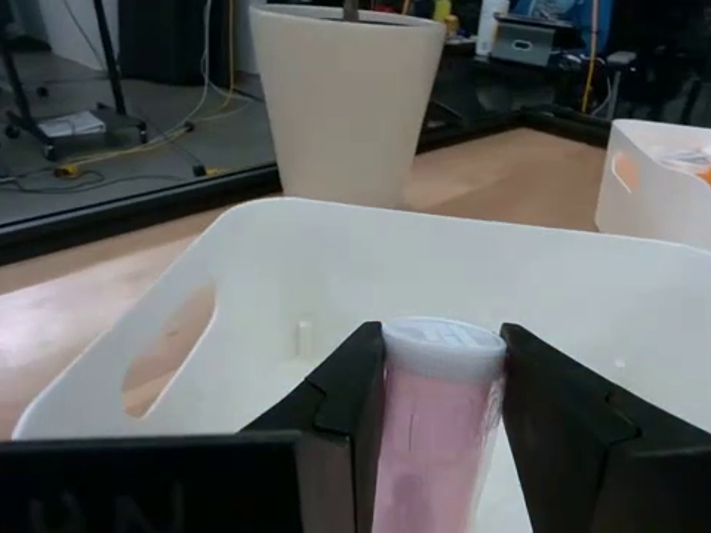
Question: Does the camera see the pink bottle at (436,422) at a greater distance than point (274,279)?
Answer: No.

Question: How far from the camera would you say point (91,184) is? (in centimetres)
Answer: 255.9 cm.

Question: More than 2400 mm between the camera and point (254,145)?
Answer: Yes.

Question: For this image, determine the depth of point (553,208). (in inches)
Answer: 16.3 in.

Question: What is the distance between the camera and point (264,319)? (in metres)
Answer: 0.206 m.

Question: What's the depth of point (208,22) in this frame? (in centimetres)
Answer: 393.8 cm.

